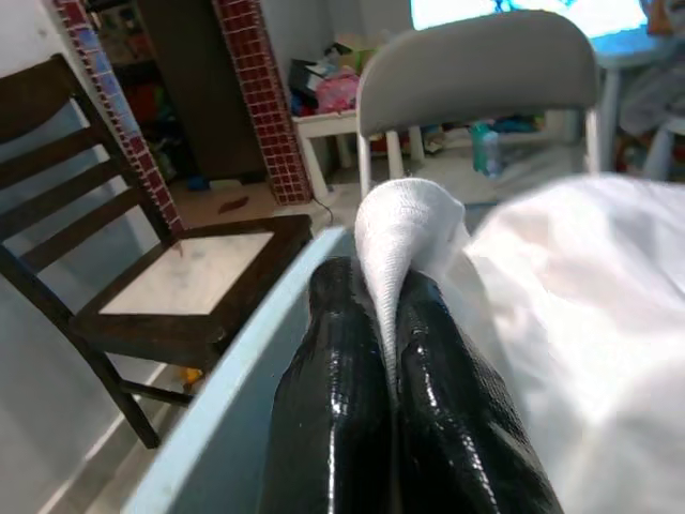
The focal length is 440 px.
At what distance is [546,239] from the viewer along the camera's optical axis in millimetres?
191

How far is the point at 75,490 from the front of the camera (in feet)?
3.068

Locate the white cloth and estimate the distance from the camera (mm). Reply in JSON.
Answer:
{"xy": [401, 225], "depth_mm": 86}

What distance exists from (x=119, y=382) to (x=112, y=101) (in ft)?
2.287

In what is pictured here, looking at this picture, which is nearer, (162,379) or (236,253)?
(236,253)

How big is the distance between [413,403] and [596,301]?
4.80 inches

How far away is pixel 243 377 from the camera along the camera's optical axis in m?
0.298

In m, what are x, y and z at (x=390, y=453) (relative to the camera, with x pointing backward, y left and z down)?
(-0.061, -0.006, 0.028)

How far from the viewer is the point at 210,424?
268mm

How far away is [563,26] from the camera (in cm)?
78.6

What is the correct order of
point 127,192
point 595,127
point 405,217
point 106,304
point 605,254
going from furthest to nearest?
point 127,192, point 106,304, point 595,127, point 605,254, point 405,217

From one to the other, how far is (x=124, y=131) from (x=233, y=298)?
2.070ft

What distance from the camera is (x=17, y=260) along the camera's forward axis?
2.668 feet

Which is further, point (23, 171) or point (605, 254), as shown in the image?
point (23, 171)

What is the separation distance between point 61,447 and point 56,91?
773 millimetres

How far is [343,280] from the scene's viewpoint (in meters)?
0.077

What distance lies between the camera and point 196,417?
0.275 meters

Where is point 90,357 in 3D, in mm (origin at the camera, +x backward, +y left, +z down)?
(-906, 538, 215)
